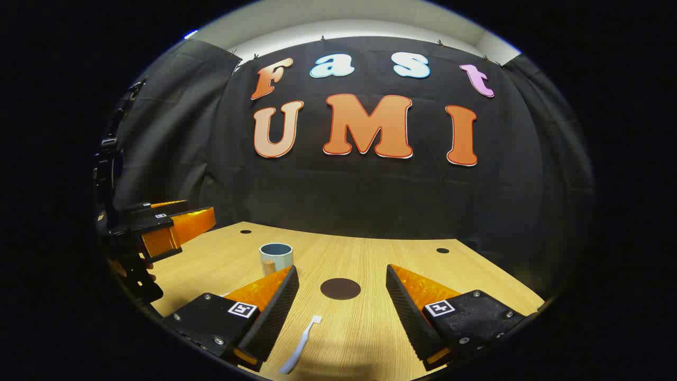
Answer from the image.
The real-world distance between the dark round coaster at pixel (340, 288) and the cup at pixel (275, 257) is approximately 182 mm.
Between point (259, 182) and point (381, 245), the one that comes first in depth is point (381, 245).
The distance between the lens and the dark round coaster at pixel (340, 288) is 367 mm.
From the lens, the cup at pixel (275, 257) is about 341 mm away.
The image puts point (396, 229) at a depth of 685 mm.
Point (376, 280) appears at a camera distance of 408 mm.
The estimated depth of point (232, 219) from the camera is 869 mm.
Seen from the camera, point (368, 140) lies at a depth of 635 mm.
